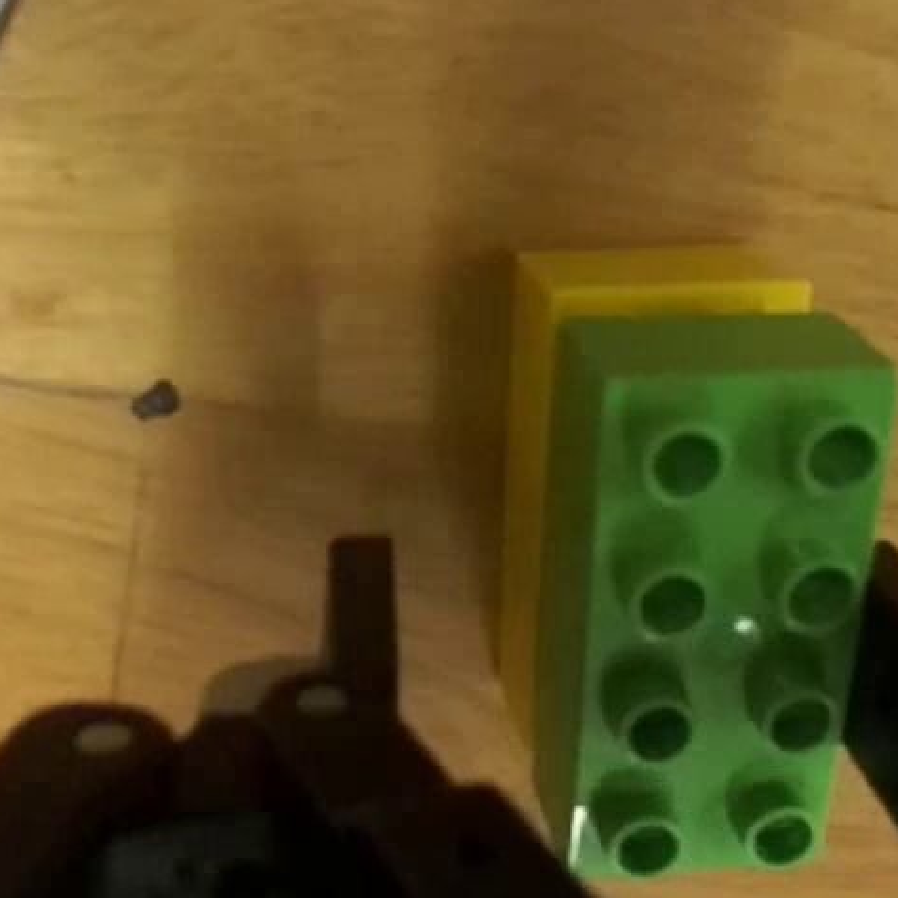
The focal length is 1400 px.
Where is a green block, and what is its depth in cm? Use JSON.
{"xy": [725, 414], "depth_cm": 14.5}
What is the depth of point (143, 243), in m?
0.17
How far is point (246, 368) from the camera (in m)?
0.18
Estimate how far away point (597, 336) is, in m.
0.15
